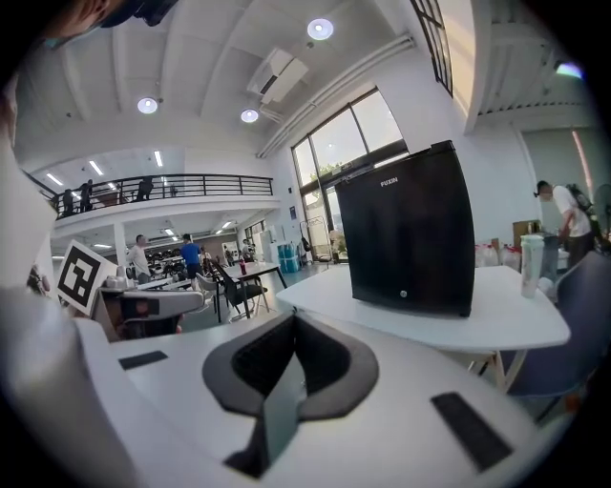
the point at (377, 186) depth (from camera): 39.8 cm.
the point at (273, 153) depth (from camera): 541.1 cm.
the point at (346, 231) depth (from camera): 52.9 cm.
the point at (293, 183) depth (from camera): 490.7 cm.
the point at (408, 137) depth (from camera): 218.9 cm.
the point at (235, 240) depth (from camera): 674.2 cm.
